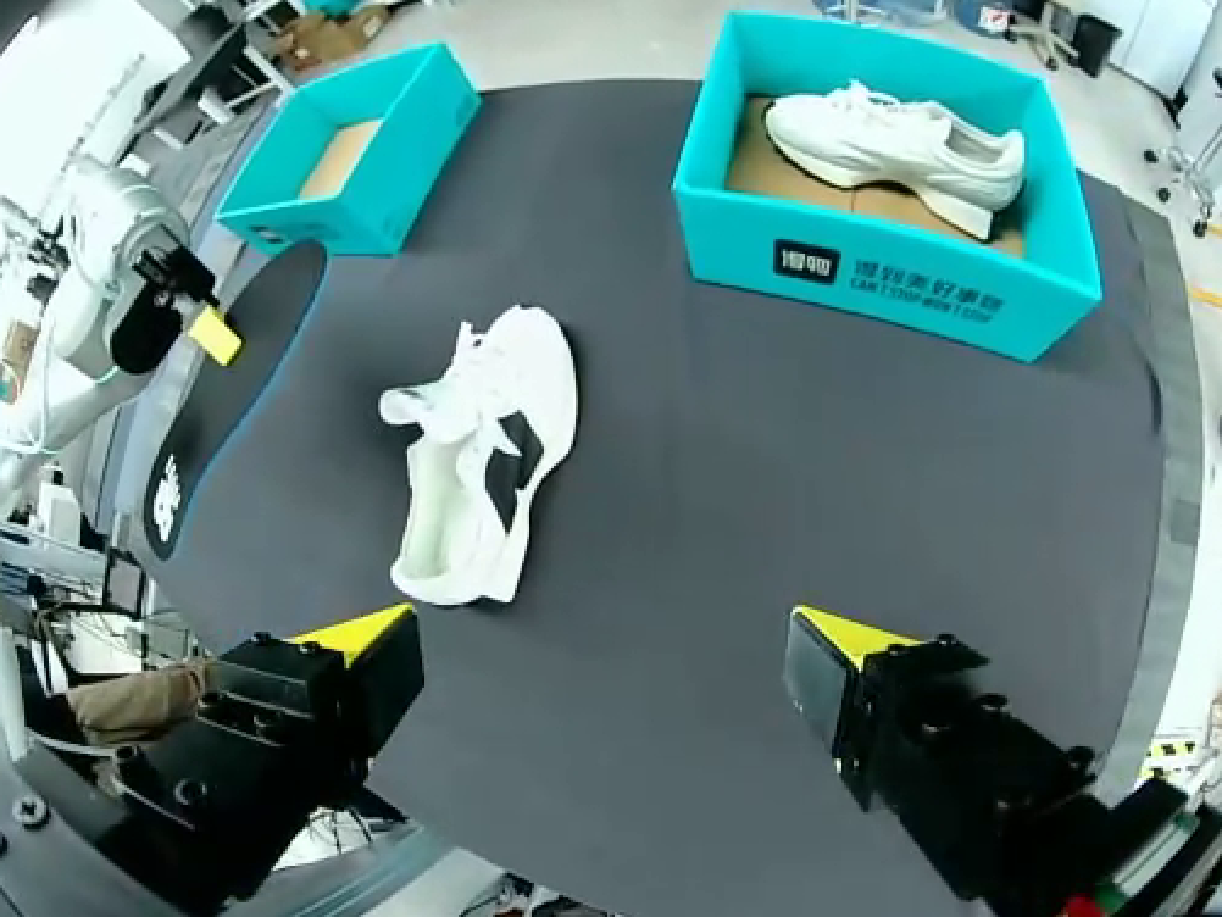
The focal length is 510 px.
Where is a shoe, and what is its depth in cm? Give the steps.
Position in the image: (501, 415)
Endpoints: (472, 328), (492, 598)
Apparent size = sqrt((492 - 472)**2 + (598 - 328)**2) = 271 px
Physical size ~ 24.7 cm
Depth = focal length * physical size / apparent size = 510 * 24.7 / 271 = 46.5 cm
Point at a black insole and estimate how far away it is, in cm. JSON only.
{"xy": [267, 315], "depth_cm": 28.9}
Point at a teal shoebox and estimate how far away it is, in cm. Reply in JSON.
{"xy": [767, 230], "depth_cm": 37.7}
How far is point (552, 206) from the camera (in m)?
0.569
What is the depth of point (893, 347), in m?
0.427
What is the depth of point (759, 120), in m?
0.524
